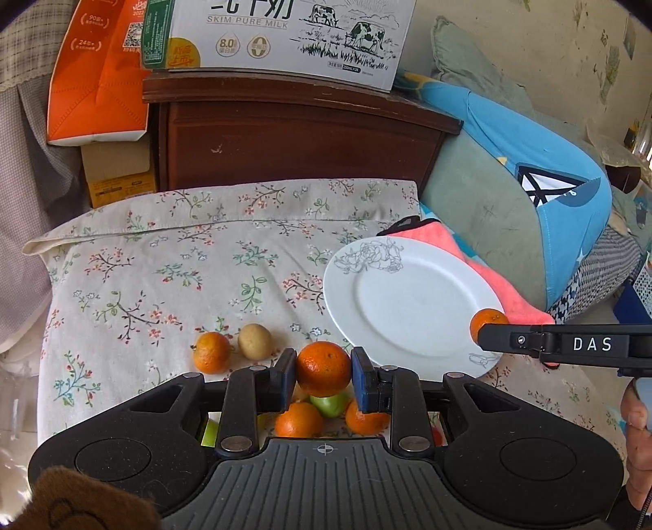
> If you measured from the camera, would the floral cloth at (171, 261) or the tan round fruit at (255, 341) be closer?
tan round fruit
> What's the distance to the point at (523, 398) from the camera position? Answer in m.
0.248
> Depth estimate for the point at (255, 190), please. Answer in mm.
363
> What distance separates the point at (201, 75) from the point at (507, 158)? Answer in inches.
17.2
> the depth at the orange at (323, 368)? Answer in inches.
5.3
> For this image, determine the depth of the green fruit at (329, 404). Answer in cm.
18.8
